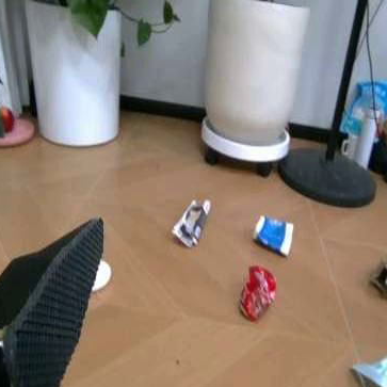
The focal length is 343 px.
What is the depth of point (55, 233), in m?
0.994
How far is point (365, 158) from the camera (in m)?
1.619
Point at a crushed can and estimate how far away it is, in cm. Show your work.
Pixel: (258, 292)
Endpoints: (243, 289), (274, 299)
Span in pixels = sqrt((274 - 243)^2 + (299 - 289)^2) = 33 px
Real span ≈ 8.2 cm
Depth = focal length * real span / span in pixels = 343 * 8.2 / 33 = 85.2 cm
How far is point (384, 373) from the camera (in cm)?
70.2
